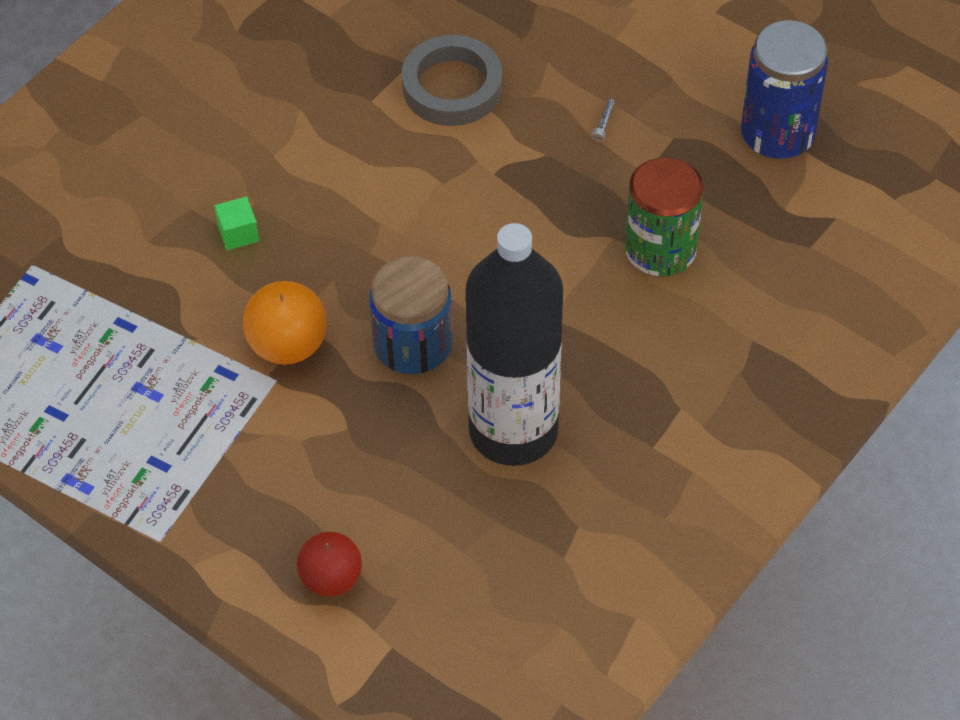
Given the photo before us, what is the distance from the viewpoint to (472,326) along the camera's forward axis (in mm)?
2117

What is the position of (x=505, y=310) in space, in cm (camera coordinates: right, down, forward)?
(2.3, -4.4, 207.5)

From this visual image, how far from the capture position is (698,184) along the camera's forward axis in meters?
2.328

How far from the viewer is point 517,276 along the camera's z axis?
2059 millimetres

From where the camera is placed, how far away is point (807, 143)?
2.475 meters

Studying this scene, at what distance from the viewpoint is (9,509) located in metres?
3.143

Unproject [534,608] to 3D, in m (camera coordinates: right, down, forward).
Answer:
(0.051, 0.232, 2.189)

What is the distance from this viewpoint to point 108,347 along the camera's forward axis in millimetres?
2358

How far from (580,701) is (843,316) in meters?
0.508

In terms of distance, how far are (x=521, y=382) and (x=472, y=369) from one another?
52 mm

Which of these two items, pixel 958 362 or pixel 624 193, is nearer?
pixel 624 193

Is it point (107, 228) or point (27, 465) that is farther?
point (107, 228)

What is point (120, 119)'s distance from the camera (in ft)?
8.281

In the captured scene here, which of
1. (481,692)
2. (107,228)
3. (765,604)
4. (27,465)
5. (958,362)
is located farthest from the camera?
(958,362)

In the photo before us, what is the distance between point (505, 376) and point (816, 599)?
1043 millimetres

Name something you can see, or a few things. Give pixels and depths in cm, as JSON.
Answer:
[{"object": "bottle", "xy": [514, 350], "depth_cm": 211.1}, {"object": "bolt", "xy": [599, 131], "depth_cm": 249.0}]

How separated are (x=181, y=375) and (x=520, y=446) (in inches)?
13.98

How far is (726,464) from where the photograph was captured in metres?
2.275
